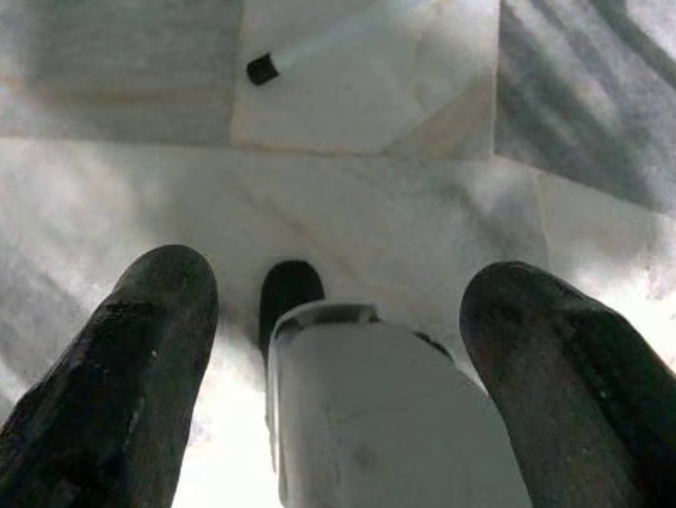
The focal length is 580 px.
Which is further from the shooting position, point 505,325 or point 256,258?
point 256,258

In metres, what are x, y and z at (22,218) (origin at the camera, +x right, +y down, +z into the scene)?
(-0.332, -0.037, 0.593)

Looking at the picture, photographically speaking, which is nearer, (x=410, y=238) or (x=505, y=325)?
(x=505, y=325)

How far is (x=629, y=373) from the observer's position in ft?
0.221

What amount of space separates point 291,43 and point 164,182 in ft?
0.649

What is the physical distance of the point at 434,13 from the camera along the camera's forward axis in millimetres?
650

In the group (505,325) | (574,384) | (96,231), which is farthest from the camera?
(96,231)

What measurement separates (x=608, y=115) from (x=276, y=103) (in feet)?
1.250

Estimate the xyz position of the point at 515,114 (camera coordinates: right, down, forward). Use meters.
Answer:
(0.202, -0.159, 0.668)

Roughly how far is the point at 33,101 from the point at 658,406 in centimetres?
66.3

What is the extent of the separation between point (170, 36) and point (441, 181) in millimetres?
337

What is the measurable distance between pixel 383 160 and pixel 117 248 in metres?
0.302

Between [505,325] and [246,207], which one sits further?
[246,207]

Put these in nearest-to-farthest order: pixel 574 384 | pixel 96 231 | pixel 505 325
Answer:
1. pixel 574 384
2. pixel 505 325
3. pixel 96 231

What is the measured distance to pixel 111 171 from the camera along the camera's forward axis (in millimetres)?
603

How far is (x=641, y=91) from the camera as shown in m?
0.692

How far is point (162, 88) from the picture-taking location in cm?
60.9

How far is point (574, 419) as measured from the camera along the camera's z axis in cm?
7.0

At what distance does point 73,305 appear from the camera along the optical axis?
0.599 meters

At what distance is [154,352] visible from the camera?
2.61 inches

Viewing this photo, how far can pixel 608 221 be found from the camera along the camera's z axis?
2.239ft

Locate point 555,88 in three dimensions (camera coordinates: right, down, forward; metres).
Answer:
(0.249, -0.189, 0.674)

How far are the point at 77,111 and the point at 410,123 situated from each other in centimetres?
36.1
